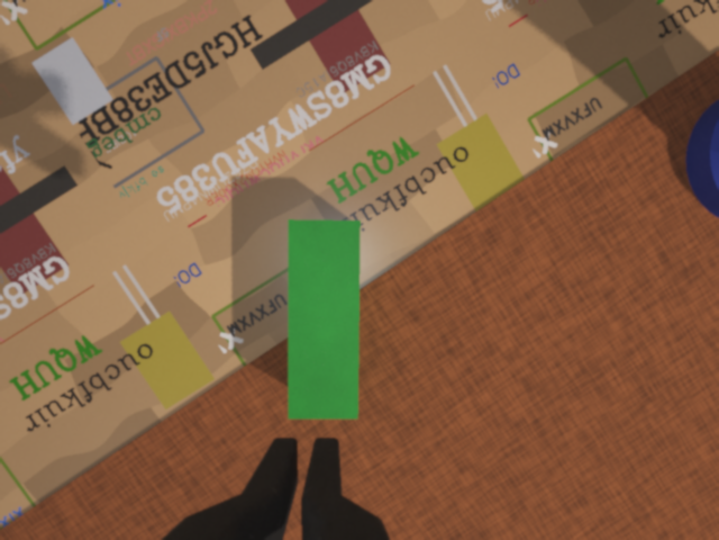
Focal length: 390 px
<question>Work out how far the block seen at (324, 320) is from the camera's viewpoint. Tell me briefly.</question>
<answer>It's roughly 21.5 cm from the lens.</answer>
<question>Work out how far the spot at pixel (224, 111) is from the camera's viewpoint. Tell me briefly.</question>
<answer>It's roughly 24.7 cm from the lens.</answer>
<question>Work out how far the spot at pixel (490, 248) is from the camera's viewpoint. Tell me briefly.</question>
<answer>It's roughly 25.6 cm from the lens.</answer>
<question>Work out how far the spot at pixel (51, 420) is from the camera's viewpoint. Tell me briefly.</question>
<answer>It's roughly 25.6 cm from the lens.</answer>
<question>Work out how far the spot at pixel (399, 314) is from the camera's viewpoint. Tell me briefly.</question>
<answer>It's roughly 25.7 cm from the lens.</answer>
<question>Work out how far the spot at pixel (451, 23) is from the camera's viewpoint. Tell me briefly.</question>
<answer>It's roughly 24.9 cm from the lens.</answer>
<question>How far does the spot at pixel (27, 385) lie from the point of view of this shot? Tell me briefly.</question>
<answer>The camera is 25.4 cm from the spot at pixel (27, 385).</answer>
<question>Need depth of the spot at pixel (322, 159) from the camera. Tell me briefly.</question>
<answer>Estimated at 25.1 cm.</answer>
